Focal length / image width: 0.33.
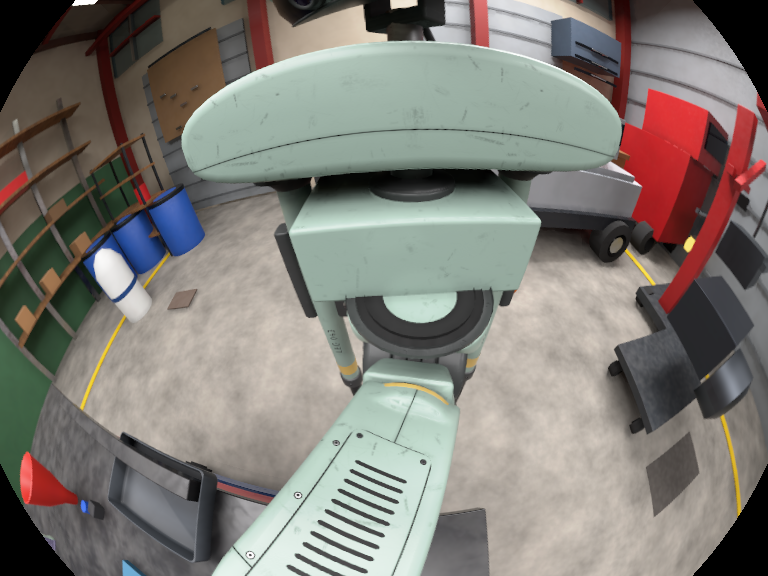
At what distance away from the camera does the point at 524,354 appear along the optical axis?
1.283m

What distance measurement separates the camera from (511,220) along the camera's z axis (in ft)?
0.564

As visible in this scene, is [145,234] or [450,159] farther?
[145,234]

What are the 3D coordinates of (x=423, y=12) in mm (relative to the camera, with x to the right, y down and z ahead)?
(26, -183, 96)

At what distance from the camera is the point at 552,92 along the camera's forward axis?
0.107 metres

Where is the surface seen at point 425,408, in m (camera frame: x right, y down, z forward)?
(0.029, 0.083, 0.161)

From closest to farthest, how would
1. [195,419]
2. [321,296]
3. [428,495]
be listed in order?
[428,495] → [321,296] → [195,419]

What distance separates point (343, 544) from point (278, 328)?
1640mm

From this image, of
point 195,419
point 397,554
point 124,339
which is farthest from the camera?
point 124,339

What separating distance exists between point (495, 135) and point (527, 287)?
180.2 centimetres

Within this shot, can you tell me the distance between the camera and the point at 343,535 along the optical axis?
0.241ft

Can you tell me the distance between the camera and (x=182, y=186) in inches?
84.43

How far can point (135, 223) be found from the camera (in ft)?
6.369

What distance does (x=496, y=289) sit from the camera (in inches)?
8.76

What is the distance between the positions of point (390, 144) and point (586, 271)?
235.8 cm

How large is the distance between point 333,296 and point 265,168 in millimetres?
124

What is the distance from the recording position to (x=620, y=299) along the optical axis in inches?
57.40

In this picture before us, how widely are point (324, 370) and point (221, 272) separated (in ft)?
5.020

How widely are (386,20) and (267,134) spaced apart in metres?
0.127

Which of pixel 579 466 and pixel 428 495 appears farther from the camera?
pixel 579 466

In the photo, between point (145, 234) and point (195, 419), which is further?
point (145, 234)

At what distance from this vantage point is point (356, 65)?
0.107 m

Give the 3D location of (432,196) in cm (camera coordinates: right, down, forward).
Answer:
(3.9, -7.4, 19.3)
